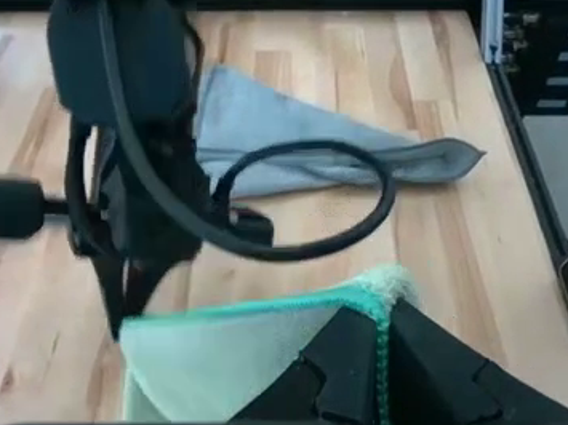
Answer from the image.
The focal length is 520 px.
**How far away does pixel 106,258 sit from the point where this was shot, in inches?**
12.8 in

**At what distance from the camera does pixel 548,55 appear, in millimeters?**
729 mm

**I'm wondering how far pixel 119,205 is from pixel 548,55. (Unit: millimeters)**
683 mm

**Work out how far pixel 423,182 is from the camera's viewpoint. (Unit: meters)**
0.520 m

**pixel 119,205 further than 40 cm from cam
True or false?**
false

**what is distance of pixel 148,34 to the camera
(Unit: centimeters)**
24.9 cm

